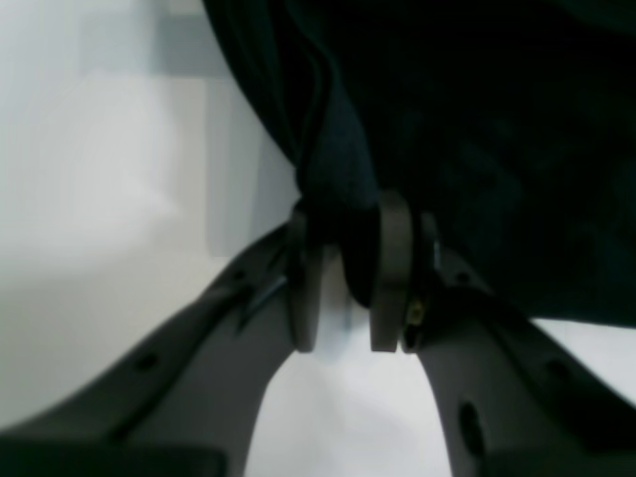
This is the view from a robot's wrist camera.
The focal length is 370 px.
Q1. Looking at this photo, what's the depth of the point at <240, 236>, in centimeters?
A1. 12.8 centimeters.

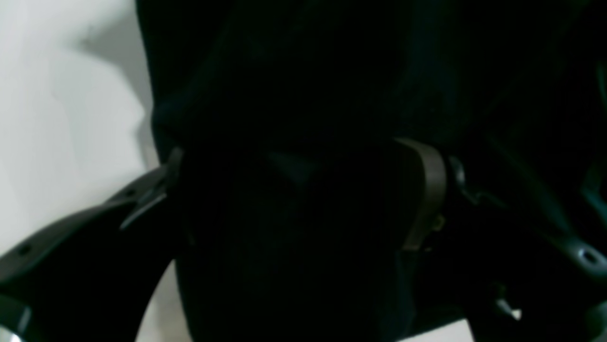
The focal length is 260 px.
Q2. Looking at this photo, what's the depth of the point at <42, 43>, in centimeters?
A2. 12.6 centimeters.

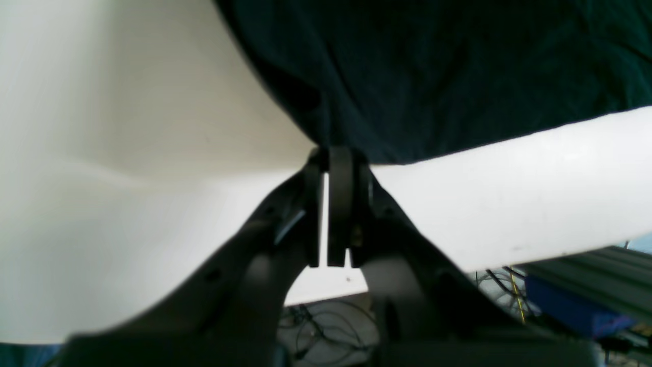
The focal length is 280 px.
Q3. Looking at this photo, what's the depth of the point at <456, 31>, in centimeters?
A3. 16.6 centimeters.

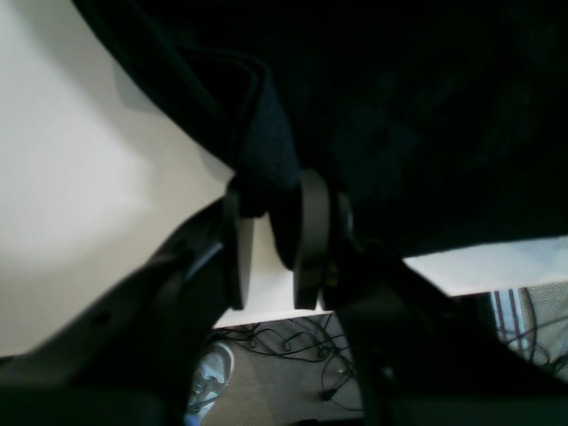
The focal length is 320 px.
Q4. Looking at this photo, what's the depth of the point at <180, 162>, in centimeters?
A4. 12.2 centimeters.

